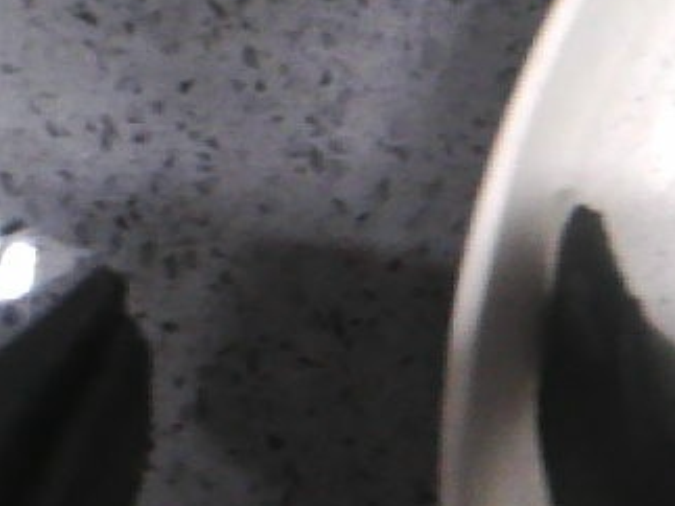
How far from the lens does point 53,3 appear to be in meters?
0.132

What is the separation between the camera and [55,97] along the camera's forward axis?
133 millimetres

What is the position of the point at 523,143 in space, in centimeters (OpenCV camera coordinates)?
(2.1, -1.2, 11.3)

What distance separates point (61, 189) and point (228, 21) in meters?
0.031

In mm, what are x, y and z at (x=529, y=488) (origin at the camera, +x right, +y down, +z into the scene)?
(25, 30, 137)

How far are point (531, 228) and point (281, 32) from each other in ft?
0.138

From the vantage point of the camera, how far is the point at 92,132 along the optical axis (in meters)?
0.134

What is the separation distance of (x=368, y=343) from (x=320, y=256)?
0.013 m

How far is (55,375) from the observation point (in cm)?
9.7

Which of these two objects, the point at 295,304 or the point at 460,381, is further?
the point at 295,304

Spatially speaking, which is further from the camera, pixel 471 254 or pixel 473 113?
pixel 473 113

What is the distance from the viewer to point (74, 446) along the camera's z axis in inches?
3.99

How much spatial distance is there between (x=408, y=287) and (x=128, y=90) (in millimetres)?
46

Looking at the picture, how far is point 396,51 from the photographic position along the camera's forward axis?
0.445 ft

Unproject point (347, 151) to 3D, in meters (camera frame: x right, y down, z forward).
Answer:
(0.001, -0.014, 0.137)

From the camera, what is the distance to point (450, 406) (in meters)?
0.118

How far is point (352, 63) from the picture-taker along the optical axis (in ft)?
0.445

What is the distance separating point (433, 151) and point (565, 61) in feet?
0.090

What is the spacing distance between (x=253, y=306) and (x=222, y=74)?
0.031 meters

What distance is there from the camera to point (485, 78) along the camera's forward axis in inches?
5.39

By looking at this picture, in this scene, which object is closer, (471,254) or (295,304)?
(471,254)
